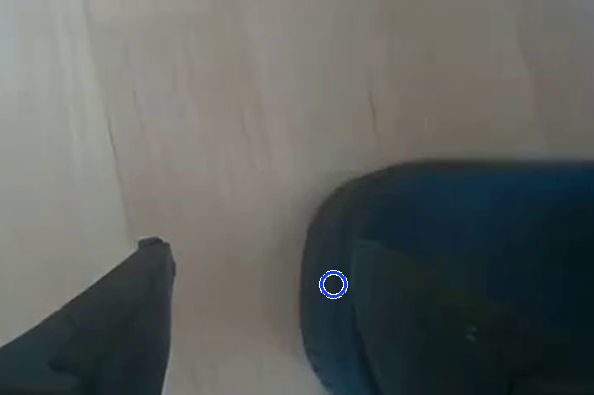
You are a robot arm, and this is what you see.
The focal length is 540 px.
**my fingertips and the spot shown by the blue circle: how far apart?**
Roughly 0.050 m

